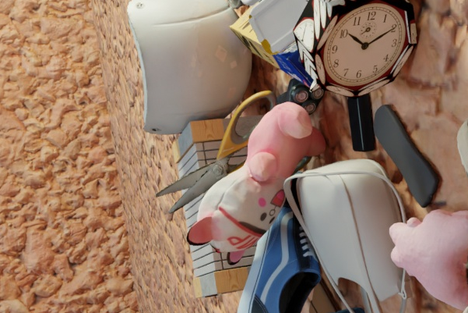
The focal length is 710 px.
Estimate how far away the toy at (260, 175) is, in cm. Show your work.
Edges: (299, 105), (194, 244)
Real size parallel to the image plane ≈ 21.9 cm
Size in pixels = √((299 − 194)² + (244 − 105)²) = 174 px
Depth = focal length × real size / size in pixels = 710 × 21.9 / 174 = 89.4 cm
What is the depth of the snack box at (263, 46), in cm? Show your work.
Edges: (230, 26), (312, 81)
Real size parallel to the image plane ≈ 12.7 cm
Size in pixels = √((312 − 230)² + (81 − 26)²) = 99 px
Depth = focal length × real size / size in pixels = 710 × 12.7 / 99 = 91.1 cm
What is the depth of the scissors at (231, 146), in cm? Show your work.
Edges: (168, 213), (312, 92)
Real size parallel to the image plane ≈ 25.5 cm
Size in pixels = √((312 − 168)² + (213 − 92)²) = 188 px
Depth = focal length × real size / size in pixels = 710 × 25.5 / 188 = 96.3 cm
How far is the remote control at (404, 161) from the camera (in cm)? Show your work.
Edges: (376, 110), (434, 197)
Real size parallel to the image plane ≈ 10.9 cm
Size in pixels = √((434 − 376)² + (197 − 110)²) = 105 px
Depth = focal length × real size / size in pixels = 710 × 10.9 / 105 = 73.7 cm
